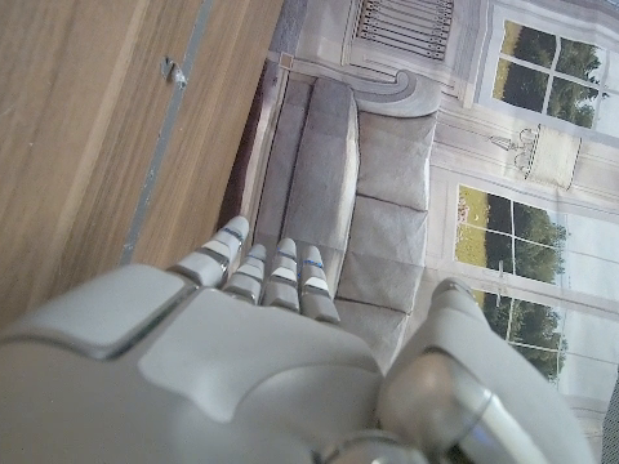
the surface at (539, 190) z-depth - 58.7 centimeters
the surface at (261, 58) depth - 54.0 centimeters
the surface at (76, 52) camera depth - 16.8 centimeters
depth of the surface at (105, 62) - 18.9 centimeters
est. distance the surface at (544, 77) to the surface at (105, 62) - 78.4 centimeters
